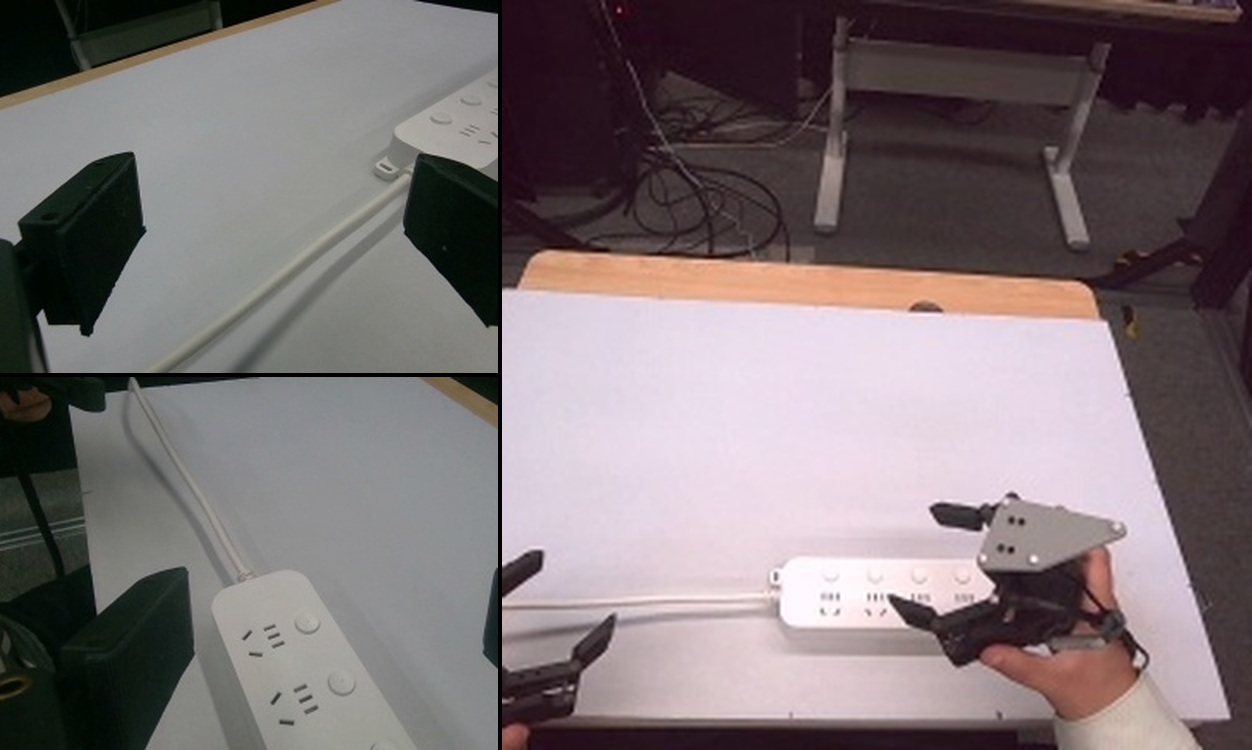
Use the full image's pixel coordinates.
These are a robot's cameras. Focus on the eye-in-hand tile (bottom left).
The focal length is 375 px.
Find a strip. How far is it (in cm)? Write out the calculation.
Location: (311, 683)
Endpoints: (253, 725), (357, 658)
Size in the image = sqrt((357 - 253)**2 + (725 - 658)**2) = 124 px
True size ~ 6.9 cm
Distance from the camera = focal length * true size / size in the image = 375 * 6.9 / 124 = 20.9 cm
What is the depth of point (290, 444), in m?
0.43
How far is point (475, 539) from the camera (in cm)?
34.5
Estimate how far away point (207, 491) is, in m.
0.36
